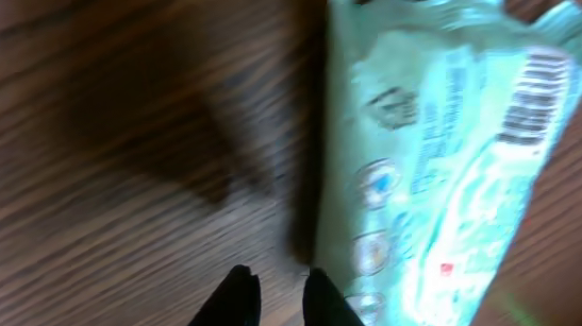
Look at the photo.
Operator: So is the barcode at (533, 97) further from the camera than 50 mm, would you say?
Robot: yes
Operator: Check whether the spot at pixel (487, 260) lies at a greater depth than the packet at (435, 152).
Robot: yes
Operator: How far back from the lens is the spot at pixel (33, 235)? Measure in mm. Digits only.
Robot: 93
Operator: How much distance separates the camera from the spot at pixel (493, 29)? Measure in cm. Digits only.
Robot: 8.7
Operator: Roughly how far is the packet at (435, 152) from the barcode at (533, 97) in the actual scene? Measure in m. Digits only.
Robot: 0.029
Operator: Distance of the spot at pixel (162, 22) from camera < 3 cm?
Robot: no
